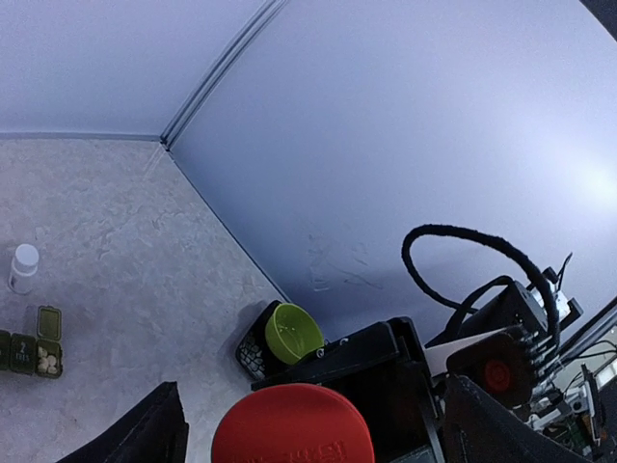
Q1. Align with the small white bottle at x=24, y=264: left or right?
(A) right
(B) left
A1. B

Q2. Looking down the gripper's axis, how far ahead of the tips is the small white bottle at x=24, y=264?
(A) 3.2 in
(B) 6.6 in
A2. B

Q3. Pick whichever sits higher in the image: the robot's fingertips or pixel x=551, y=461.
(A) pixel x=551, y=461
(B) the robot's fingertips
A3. B

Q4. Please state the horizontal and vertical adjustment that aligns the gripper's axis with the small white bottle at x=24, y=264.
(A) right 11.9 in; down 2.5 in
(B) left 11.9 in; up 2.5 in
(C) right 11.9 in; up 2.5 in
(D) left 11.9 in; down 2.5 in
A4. D

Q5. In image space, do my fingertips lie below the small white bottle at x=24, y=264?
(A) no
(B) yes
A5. B

